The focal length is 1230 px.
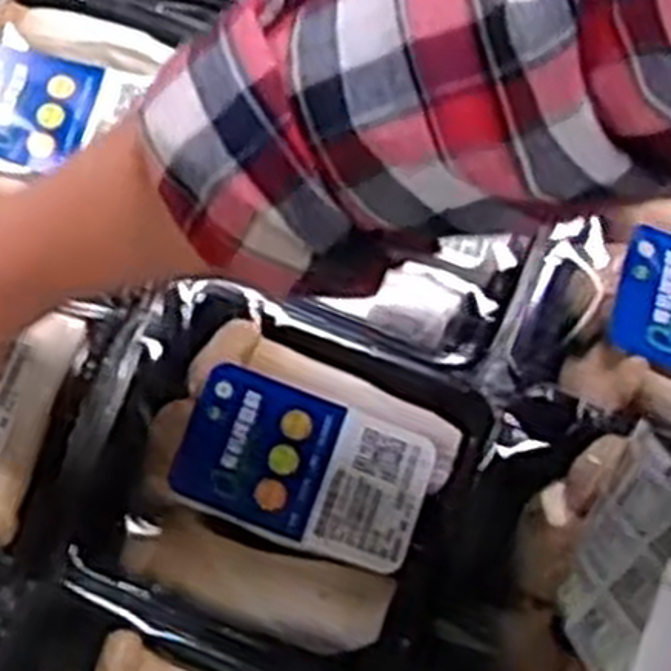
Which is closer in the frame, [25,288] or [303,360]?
[25,288]

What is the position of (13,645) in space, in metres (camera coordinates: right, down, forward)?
(-0.131, 0.126, 0.499)

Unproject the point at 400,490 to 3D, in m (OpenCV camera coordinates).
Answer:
(0.026, 0.062, 0.502)

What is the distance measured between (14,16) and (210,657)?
0.31 metres

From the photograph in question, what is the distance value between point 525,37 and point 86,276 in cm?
18.3

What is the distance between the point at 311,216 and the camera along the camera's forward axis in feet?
1.18

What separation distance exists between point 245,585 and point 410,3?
25.8cm

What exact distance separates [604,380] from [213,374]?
6.40 inches

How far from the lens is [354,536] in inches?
19.38

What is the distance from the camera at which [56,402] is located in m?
0.50

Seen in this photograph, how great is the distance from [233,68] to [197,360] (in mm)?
189

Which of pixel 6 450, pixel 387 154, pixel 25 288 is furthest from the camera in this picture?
pixel 6 450

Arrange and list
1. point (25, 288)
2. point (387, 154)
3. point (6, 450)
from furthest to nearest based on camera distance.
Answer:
point (6, 450)
point (25, 288)
point (387, 154)

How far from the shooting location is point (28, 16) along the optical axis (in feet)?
1.87

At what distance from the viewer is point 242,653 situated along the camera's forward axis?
1.583 ft

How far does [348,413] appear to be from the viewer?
51.2 cm

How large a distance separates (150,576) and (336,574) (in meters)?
0.07

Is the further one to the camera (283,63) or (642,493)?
(642,493)

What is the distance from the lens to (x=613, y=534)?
440mm

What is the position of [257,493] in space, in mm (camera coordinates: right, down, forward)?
(-31, 63, 495)

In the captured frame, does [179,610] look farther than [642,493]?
Yes

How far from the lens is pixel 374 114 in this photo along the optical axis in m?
0.33

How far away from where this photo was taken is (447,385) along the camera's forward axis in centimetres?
52.5
